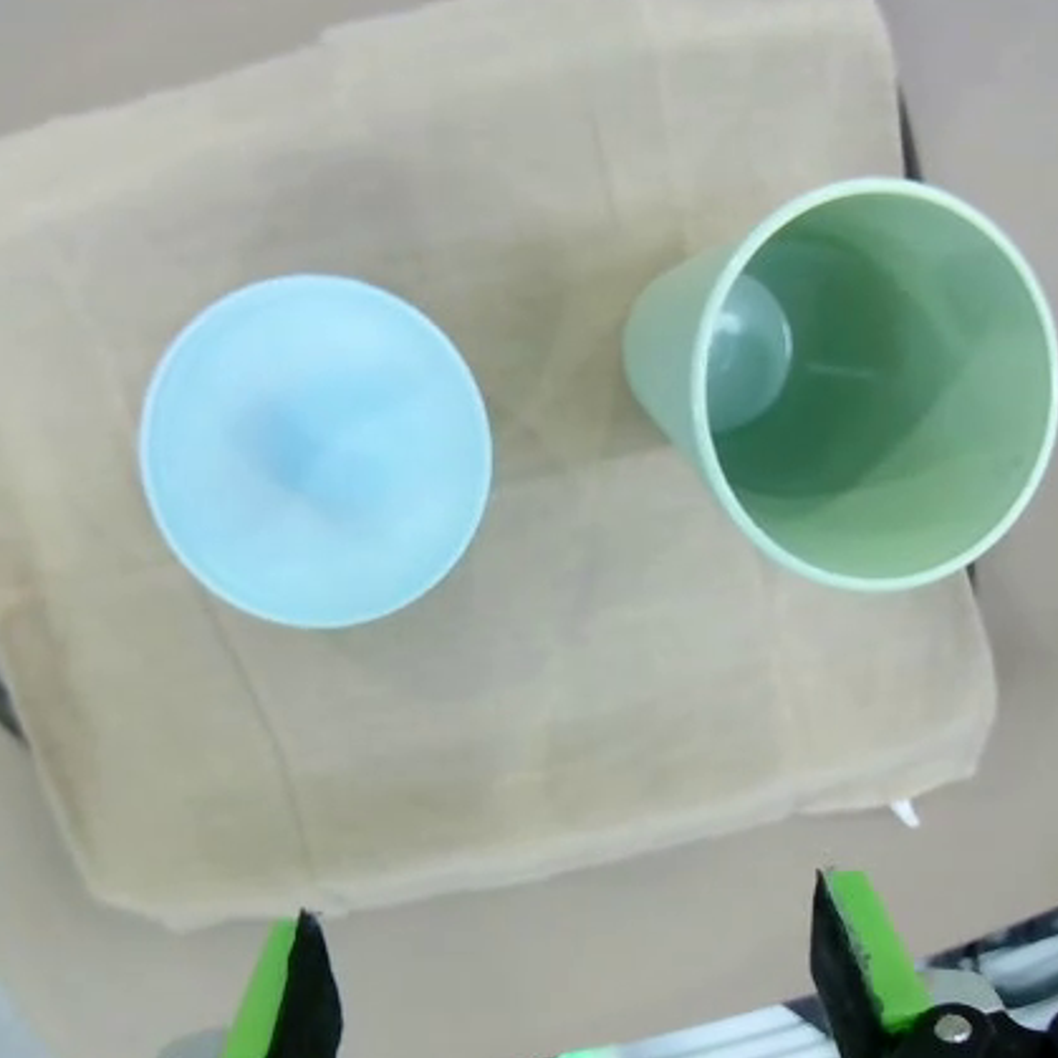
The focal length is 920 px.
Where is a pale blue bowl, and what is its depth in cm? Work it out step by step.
Location: (316, 443)
Edges: (315, 276), (315, 627)
Size in pixels = 627 − 276 = 351 px
Physical size ≈ 11.7 cm
Depth = focal length × physical size ÷ size in pixels = 920 × 11.7 ÷ 351 = 30.7 cm
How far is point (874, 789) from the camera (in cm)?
40.4
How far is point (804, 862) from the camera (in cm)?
43.6
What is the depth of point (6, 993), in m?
0.399
